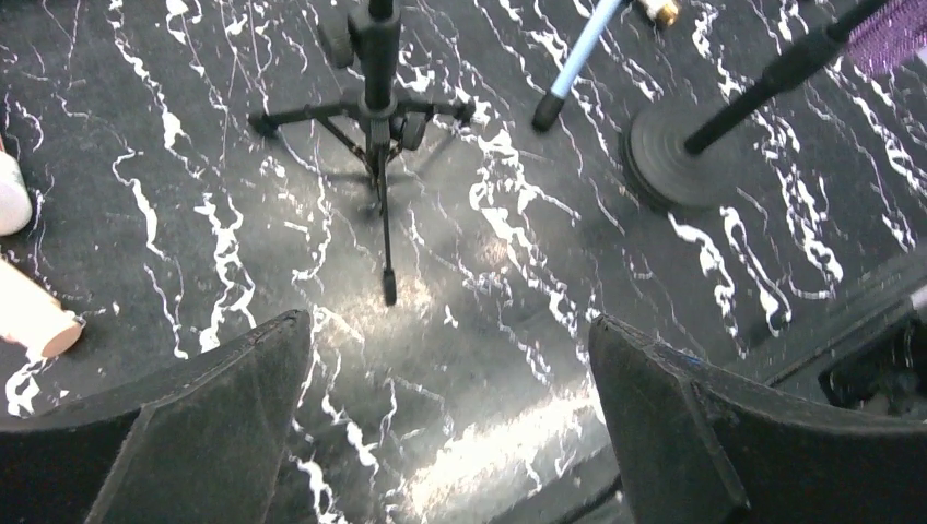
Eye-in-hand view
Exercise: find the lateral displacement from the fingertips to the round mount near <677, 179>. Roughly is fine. right by 19 cm
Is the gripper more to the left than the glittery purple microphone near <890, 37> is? yes
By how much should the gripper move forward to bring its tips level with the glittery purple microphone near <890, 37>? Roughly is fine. around 20 cm
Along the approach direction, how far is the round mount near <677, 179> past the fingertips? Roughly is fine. around 22 cm
